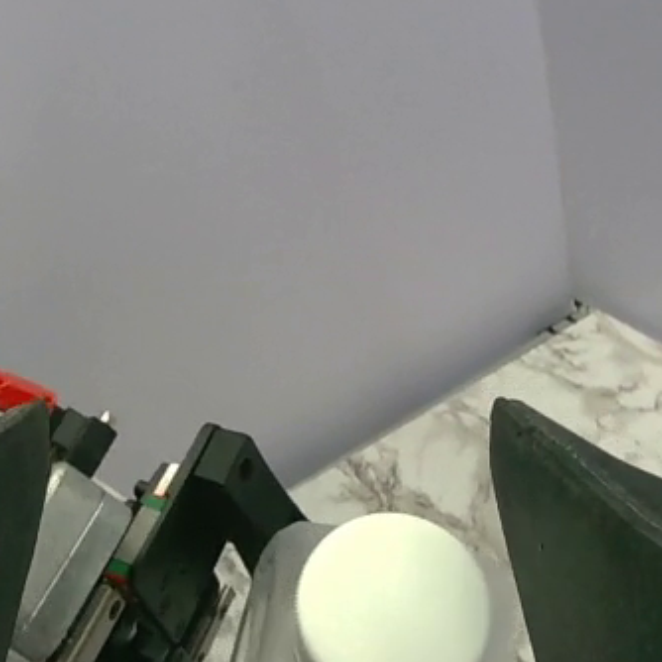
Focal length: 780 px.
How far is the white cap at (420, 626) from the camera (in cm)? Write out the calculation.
Real size ≈ 3.7 cm
Endpoints: (298, 626), (490, 626)
Size in pixels = 490 - 298 = 192 px
Depth = focal length * real size / size in pixels = 780 * 3.7 / 192 = 15.0 cm
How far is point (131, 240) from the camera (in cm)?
68.3
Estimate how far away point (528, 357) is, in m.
0.91
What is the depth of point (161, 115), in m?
0.65
